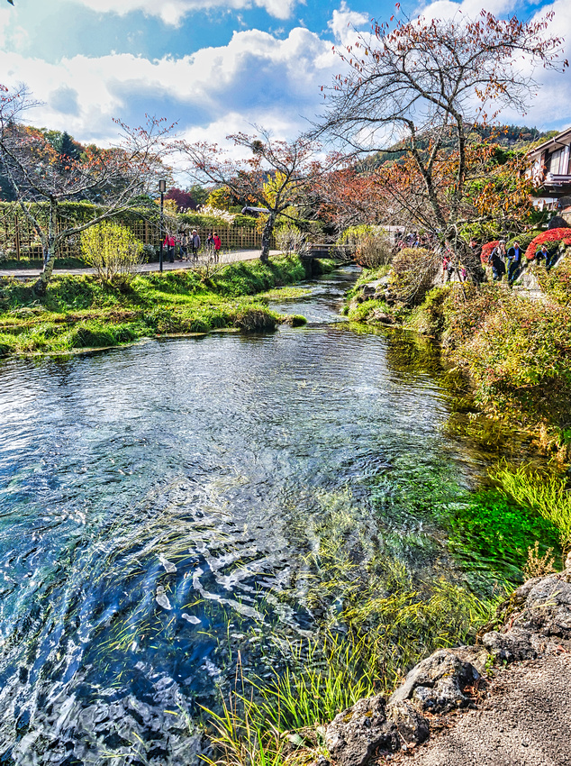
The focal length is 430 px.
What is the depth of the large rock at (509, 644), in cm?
258.4
